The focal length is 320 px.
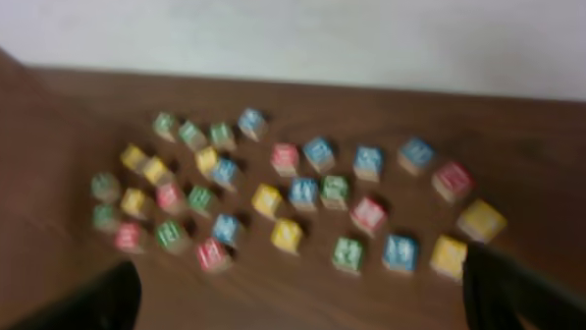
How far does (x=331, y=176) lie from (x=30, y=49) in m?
0.798

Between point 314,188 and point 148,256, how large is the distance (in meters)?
0.267

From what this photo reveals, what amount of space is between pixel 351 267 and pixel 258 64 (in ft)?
1.187

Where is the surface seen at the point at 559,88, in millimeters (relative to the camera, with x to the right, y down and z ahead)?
(345, -99, 409)

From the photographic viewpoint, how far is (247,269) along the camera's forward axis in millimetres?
422

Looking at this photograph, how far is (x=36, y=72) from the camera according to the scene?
0.786 m

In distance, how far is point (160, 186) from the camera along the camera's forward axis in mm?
510

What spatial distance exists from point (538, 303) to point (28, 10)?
850 mm

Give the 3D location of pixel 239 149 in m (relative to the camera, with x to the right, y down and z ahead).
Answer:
(-0.086, -0.025, 0.516)

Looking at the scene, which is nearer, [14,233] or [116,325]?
[116,325]

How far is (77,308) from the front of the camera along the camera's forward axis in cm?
7.4

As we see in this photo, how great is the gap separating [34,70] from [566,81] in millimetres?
1078

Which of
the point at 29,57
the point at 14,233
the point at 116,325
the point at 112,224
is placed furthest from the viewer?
the point at 29,57

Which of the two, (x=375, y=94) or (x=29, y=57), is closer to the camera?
(x=375, y=94)

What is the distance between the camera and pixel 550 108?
1.377 feet

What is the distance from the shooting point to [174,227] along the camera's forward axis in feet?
1.460

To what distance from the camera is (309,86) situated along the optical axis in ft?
1.770

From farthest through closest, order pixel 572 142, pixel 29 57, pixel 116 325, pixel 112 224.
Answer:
pixel 29 57
pixel 112 224
pixel 572 142
pixel 116 325

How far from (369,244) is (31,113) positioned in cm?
78.1

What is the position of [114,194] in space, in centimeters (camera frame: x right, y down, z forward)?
(-29.9, 5.0, 53.0)

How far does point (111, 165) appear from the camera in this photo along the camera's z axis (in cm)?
57.2

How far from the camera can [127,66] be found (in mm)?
684

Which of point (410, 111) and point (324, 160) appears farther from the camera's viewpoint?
point (410, 111)
